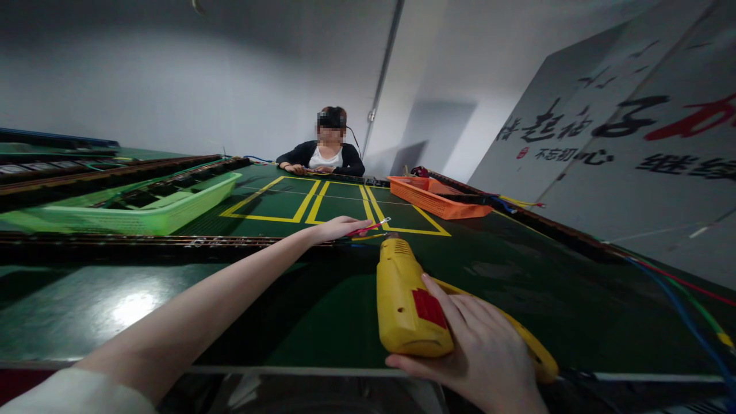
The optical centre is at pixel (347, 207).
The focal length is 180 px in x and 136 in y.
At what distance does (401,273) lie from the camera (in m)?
0.241

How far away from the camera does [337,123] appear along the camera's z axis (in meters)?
1.175

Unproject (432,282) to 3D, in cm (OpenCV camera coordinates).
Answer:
(10.4, 12.3, 22.7)

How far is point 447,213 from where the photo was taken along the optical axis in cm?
61.9

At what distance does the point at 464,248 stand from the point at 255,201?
60.5 centimetres

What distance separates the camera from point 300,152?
1.223 metres

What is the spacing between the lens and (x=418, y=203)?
715mm

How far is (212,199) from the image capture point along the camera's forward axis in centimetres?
45.4

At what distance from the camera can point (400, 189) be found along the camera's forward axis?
2.620ft

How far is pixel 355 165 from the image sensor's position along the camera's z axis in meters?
1.273

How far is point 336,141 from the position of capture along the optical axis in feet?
4.031

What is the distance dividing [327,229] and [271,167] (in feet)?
3.745

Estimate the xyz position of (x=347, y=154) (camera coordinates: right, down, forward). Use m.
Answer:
(-0.008, -0.492, 1.282)

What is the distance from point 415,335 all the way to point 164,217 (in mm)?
434

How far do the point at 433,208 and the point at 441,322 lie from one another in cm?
55.2

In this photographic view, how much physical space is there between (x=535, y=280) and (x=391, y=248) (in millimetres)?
318

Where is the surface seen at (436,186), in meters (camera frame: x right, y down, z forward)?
(0.446, -0.144, 0.933)
